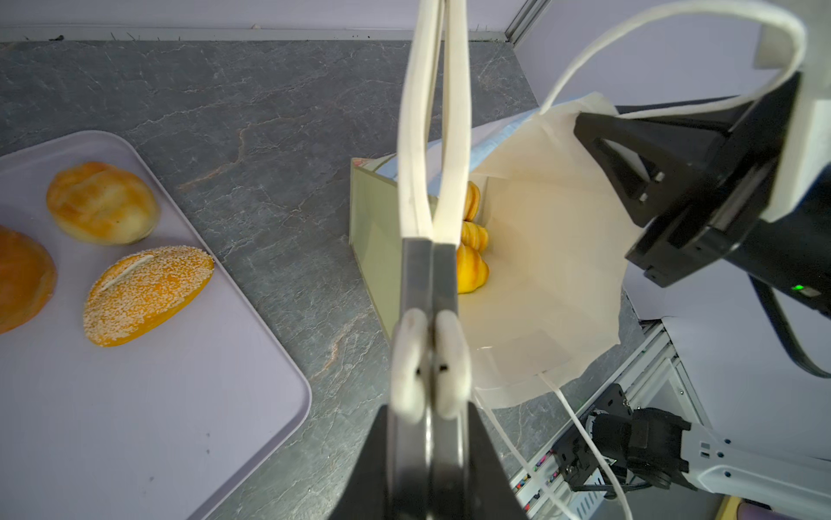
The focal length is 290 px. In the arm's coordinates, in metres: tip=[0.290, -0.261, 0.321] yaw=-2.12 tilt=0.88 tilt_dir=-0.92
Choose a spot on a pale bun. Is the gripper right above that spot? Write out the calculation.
Pale bun: pixel (102, 203)
Spot straight below the gripper: (317, 380)
Error right in the image ~ -0.217 m
Error up in the image ~ 0.154 m
Image right, in the arm's axes = (cos(yaw), sin(yaw)) = (cos(-2.12), sin(-2.12)) = (-0.522, -0.853)
Image up, in the arm's axes = (-sin(yaw), cos(yaw)) = (0.853, -0.522)
Move = error right * image right + error up * image up = -0.217 * (-0.522, -0.853) + 0.154 * (0.853, -0.522) = (0.245, 0.105) m
Target = tip + move = (0.290, -0.261) + (0.245, 0.105) = (0.535, -0.156) m
Distance to move = sqrt(0.245**2 + 0.105**2) = 0.267 m
Lined up (within 0.02 m)? 0.267 >= 0.02, so no
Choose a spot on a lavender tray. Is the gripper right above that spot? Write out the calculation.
Lavender tray: pixel (134, 428)
Spot straight below the gripper: (317, 380)
Error right in the image ~ -0.166 m
Error up in the image ~ -0.036 m
Image right, in the arm's axes = (cos(yaw), sin(yaw)) = (cos(-2.12), sin(-2.12)) = (-0.522, -0.853)
Image up, in the arm's axes = (-sin(yaw), cos(yaw)) = (0.853, -0.522)
Move = error right * image right + error up * image up = -0.166 * (-0.522, -0.853) + (-0.036) * (0.853, -0.522) = (0.056, 0.160) m
Target = tip + move = (0.290, -0.261) + (0.056, 0.160) = (0.346, -0.101) m
Distance to move = sqrt(0.056**2 + 0.160**2) = 0.170 m
Lined up (within 0.02 m)? 0.170 >= 0.02, so no
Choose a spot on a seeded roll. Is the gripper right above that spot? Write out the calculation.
Seeded roll: pixel (148, 295)
Spot straight below the gripper: (317, 380)
Error right in the image ~ -0.163 m
Error up in the image ~ 0.075 m
Image right, in the arm's axes = (cos(yaw), sin(yaw)) = (cos(-2.12), sin(-2.12)) = (-0.522, -0.853)
Image up, in the arm's axes = (-sin(yaw), cos(yaw)) = (0.853, -0.522)
Move = error right * image right + error up * image up = -0.163 * (-0.522, -0.853) + 0.075 * (0.853, -0.522) = (0.149, 0.100) m
Target = tip + move = (0.290, -0.261) + (0.149, 0.100) = (0.439, -0.161) m
Distance to move = sqrt(0.149**2 + 0.100**2) = 0.179 m
Lined up (within 0.02 m)? 0.179 >= 0.02, so no
